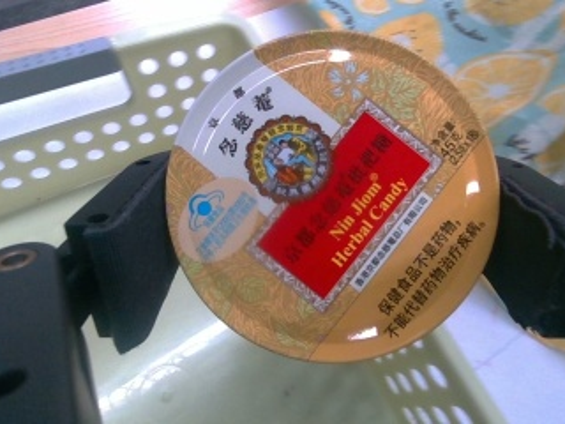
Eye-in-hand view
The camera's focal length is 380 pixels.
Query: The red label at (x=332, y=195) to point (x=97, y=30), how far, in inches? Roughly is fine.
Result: I'd say 13in.
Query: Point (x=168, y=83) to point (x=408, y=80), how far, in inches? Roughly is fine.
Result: I'd say 7in.
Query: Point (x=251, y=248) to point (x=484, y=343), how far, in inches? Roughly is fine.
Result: I'd say 8in.
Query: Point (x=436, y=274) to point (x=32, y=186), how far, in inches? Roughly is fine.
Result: I'd say 9in.
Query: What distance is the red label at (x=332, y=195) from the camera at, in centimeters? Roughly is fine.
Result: The red label at (x=332, y=195) sits about 7cm away.
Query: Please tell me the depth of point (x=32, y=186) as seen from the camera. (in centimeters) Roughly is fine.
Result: Looks like 22cm.
